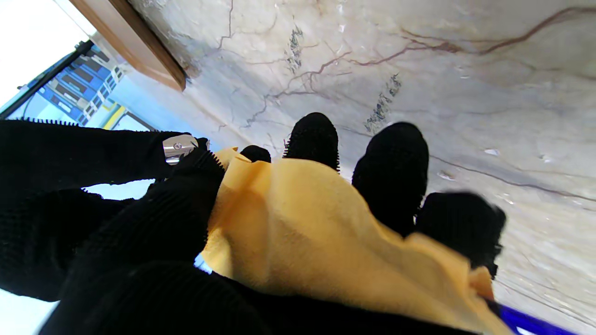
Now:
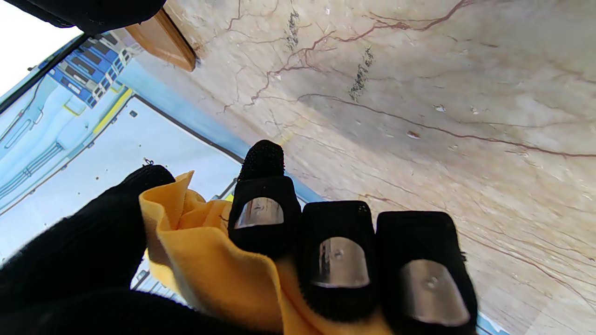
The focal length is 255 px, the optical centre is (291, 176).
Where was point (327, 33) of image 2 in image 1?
[339, 55]
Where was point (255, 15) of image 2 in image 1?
[249, 33]
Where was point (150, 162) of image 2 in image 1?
hidden
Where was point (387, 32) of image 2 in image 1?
[425, 55]
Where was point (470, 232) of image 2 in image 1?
[508, 281]
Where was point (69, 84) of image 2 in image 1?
[59, 103]
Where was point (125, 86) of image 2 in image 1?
[117, 104]
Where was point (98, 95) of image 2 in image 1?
[89, 113]
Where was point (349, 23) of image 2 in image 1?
[371, 43]
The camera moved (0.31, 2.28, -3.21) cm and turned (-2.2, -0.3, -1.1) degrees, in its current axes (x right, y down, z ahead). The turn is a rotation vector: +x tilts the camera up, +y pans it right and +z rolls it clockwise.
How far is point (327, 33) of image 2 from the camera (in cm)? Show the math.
Match in image 1: (339, 55)
Lens distortion: small
With the camera's turn undone = (339, 55) rotated by (2.2, 0.3, 1.1) degrees = (344, 44)
Parallax in x = 344 − 327 = 17 px
Pixels from centre = 344 − 291 = 53 px
Depth = (focal length × move right − pixels from centre × move ahead) ÷ parallax = (255 × 0.31 − 53 × (-3.21)) ÷ 17 = (79.05 − (-170.13)) ÷ 17 = 249.18 ÷ 17 = 14.7 cm
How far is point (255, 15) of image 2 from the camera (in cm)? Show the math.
Match in image 1: (249, 33)
Lens distortion: small
With the camera's turn undone = (249, 33) rotated by (2.2, 0.3, 1.1) degrees = (252, 19)
Parallax in y = 19 − 15 = 4 px, too small to triangulate
Depth ≈ 17.9 cm
